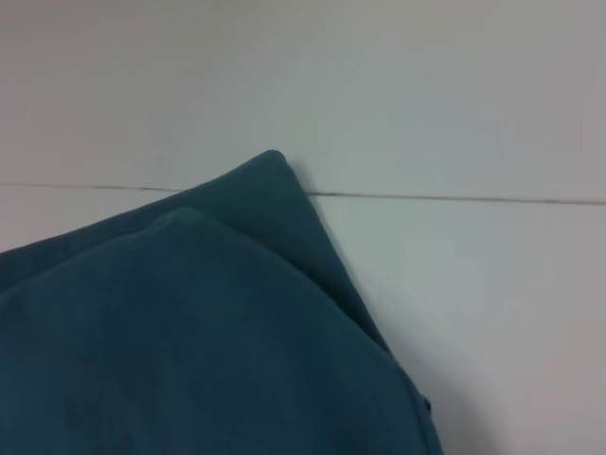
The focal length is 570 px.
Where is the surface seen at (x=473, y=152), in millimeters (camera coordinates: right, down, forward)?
(92, -43, 321)

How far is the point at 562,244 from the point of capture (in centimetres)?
27.0

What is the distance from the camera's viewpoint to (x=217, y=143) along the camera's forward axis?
368 millimetres

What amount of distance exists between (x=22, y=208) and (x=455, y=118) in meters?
0.271

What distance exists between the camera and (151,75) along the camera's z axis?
439mm

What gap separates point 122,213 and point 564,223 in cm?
23.7

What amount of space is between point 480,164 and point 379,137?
0.205ft

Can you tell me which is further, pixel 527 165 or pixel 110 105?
pixel 110 105

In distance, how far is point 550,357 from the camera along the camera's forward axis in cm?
23.6

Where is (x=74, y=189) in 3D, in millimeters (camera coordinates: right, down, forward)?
(-147, -25, 362)

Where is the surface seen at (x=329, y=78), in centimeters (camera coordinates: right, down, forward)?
(1.4, -10.3, 39.5)

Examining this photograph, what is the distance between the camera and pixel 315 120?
1.199ft

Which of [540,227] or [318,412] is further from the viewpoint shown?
[540,227]

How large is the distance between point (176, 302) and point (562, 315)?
17.1 centimetres

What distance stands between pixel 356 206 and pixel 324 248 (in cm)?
3.5

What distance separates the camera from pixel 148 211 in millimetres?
329

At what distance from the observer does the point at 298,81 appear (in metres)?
0.398

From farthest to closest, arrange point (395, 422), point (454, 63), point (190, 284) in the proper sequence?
point (454, 63) → point (190, 284) → point (395, 422)

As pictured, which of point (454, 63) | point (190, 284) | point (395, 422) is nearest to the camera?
point (395, 422)

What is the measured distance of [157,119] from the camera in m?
0.397

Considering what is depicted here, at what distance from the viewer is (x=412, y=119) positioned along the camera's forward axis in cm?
34.9

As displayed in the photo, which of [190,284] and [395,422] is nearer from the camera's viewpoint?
[395,422]

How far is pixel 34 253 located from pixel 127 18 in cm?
27.5
